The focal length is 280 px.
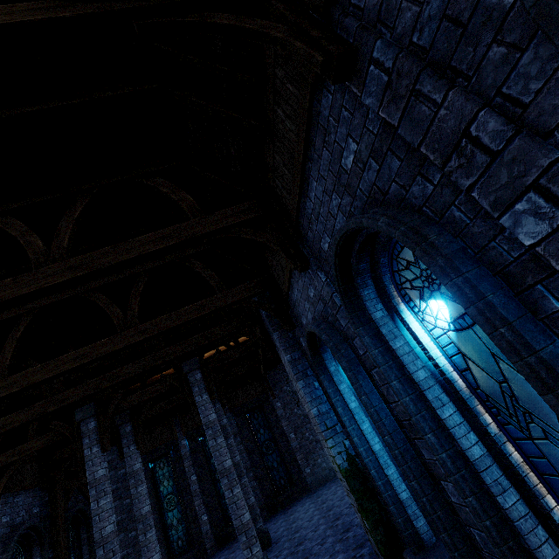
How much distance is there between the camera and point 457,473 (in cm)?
281

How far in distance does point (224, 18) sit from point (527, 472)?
16.8 feet

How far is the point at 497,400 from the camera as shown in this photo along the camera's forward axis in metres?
2.77

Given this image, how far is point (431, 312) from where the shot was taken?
3.16 metres

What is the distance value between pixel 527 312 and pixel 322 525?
39.8ft

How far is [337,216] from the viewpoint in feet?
11.5

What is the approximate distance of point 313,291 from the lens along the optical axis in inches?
210

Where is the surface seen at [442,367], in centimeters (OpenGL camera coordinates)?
(187, -101, -320)

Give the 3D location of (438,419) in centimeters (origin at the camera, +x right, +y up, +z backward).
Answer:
(172, -151, -301)

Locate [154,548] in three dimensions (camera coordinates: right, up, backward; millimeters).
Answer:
(-4852, -10398, -10820)

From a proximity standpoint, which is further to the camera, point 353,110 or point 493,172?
point 353,110

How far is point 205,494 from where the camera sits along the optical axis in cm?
1569

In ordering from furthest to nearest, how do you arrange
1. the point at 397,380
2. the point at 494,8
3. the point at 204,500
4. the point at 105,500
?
the point at 204,500, the point at 105,500, the point at 397,380, the point at 494,8

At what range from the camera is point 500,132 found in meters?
1.50

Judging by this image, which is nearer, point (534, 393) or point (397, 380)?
point (534, 393)

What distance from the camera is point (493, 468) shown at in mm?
2732

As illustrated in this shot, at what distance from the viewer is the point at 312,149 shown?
3455 mm

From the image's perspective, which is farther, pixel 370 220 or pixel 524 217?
pixel 370 220

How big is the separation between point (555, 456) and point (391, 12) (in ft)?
12.3

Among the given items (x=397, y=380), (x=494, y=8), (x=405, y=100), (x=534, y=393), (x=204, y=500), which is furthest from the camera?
(x=204, y=500)

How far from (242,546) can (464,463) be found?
919cm

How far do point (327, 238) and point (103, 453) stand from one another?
11.5 m

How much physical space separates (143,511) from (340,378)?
37.1 feet
